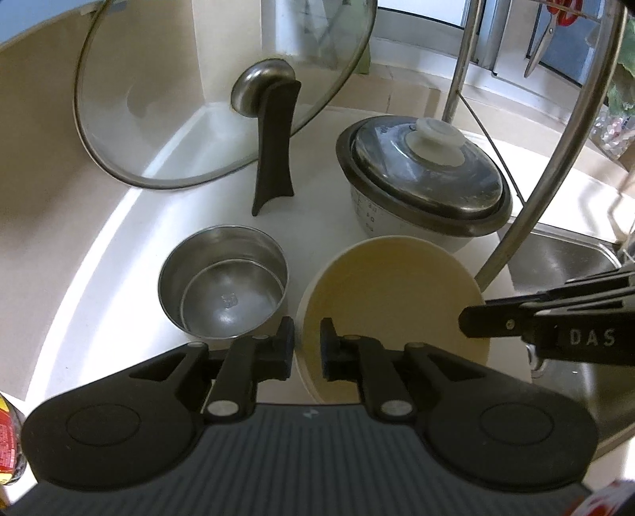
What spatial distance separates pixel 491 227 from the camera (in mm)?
233

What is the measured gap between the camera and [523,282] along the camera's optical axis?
15.56 inches

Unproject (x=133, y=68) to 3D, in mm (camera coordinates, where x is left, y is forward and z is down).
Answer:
(195, 232, -192)

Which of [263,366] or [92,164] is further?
[92,164]

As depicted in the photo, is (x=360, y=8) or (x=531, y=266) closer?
(x=360, y=8)

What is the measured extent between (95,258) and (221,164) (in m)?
0.230

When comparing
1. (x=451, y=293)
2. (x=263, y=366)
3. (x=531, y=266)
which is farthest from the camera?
(x=531, y=266)

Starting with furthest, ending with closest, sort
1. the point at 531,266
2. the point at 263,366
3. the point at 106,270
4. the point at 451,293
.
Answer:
the point at 531,266, the point at 106,270, the point at 451,293, the point at 263,366

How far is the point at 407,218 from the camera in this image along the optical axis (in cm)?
23.4

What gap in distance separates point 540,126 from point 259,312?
0.511 meters

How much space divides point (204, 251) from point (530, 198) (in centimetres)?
28.1

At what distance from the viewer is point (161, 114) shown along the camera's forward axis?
0.316 metres

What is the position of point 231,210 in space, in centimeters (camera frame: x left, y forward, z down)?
(9.9, 34.9, -4.3)

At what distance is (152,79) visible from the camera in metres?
0.275

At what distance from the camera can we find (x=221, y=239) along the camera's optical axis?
272mm

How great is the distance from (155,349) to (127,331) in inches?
1.54

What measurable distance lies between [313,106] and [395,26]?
0.783 ft

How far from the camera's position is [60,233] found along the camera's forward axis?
183 mm

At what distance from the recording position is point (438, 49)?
41.5cm

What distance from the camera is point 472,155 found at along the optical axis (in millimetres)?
279

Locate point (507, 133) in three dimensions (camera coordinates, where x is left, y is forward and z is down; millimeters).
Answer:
(-324, 389, -186)

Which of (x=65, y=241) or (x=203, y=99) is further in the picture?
(x=203, y=99)

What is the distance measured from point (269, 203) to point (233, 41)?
0.257 meters
